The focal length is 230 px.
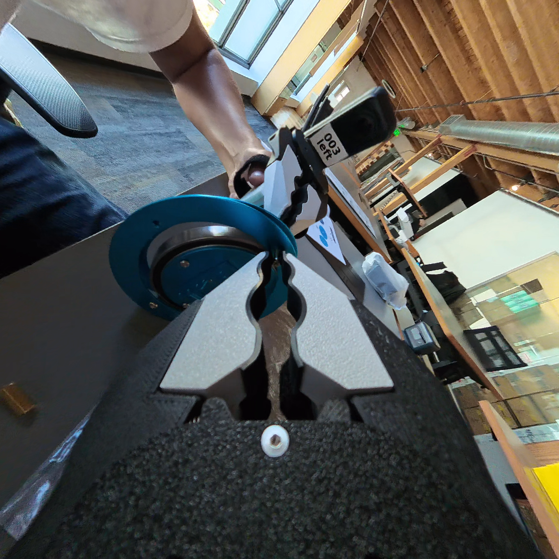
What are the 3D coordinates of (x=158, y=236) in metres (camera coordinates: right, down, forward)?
(-0.069, -0.025, 0.135)

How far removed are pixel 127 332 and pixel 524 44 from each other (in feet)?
17.321

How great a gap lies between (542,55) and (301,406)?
5.282 metres

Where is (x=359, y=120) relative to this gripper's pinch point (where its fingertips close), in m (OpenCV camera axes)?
(0.078, -0.138, 0.074)

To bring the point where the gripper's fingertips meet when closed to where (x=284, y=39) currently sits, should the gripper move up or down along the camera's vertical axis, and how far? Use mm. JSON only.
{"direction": "up", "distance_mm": 3678}

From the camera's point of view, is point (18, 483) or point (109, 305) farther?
point (109, 305)

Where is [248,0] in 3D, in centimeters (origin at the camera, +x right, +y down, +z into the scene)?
(-35.2, -314.1, 263.9)

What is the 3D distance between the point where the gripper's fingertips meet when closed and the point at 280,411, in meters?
0.154

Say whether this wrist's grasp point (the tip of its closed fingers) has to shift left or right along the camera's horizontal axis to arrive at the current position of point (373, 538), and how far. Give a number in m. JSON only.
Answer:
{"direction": "right", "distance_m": 0.016}

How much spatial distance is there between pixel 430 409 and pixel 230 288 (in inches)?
3.12

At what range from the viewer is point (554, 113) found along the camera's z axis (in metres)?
3.328

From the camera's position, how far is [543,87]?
321.7 centimetres

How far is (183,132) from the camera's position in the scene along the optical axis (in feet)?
6.347

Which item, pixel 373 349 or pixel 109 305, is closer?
pixel 373 349

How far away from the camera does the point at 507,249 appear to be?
478.7cm

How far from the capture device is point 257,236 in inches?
5.59

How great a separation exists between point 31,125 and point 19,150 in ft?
3.368

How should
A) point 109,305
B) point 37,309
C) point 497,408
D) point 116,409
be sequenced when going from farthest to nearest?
point 497,408 > point 109,305 > point 37,309 > point 116,409

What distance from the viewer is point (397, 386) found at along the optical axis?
0.210 feet

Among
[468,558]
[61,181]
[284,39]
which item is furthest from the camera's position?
[284,39]

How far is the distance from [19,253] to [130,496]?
429 millimetres

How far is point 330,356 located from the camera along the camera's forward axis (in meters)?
0.072

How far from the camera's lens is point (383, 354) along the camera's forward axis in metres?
0.073

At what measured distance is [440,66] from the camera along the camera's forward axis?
194.03 inches

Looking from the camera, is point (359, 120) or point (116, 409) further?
point (359, 120)

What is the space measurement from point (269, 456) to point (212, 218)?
0.374 feet

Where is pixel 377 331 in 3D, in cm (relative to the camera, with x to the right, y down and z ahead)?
(3.4, 1.8, 8.1)
